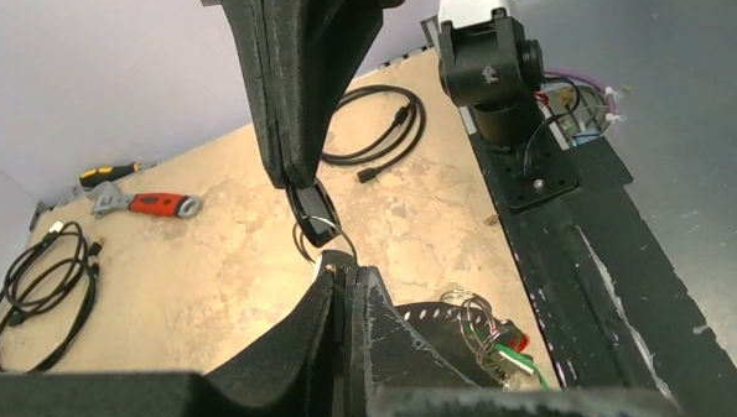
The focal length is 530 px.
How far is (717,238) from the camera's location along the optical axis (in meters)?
0.41

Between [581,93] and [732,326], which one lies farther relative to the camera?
[581,93]

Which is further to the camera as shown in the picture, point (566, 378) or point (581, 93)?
point (581, 93)

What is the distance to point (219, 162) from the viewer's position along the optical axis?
0.77m

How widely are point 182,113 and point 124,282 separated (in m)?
0.29

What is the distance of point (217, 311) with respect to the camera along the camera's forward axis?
0.59m

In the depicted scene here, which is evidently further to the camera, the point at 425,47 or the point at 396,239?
the point at 425,47

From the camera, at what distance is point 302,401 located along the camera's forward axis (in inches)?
2.65

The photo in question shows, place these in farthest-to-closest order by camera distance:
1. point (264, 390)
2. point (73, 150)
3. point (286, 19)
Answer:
point (73, 150)
point (286, 19)
point (264, 390)

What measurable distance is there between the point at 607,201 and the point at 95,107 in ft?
2.44

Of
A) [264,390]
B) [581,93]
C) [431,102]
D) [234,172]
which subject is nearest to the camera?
[264,390]

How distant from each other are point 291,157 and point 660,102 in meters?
0.49

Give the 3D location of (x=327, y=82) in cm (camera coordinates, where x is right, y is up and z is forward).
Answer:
(-1.2, 3.8, 16.0)

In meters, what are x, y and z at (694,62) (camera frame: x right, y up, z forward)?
(0.331, 0.148, 0.524)

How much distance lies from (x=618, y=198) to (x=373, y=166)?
0.28 meters

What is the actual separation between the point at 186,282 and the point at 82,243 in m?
0.23

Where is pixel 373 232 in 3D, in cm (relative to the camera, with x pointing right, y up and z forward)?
(0.5, -2.4, 56.6)

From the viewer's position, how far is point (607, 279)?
0.42 meters

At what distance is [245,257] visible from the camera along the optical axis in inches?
24.56

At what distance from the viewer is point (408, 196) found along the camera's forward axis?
57.9cm

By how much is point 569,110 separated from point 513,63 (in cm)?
14.0

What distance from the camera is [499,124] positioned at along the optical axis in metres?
0.50

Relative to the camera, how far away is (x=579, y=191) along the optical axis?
48.6 centimetres
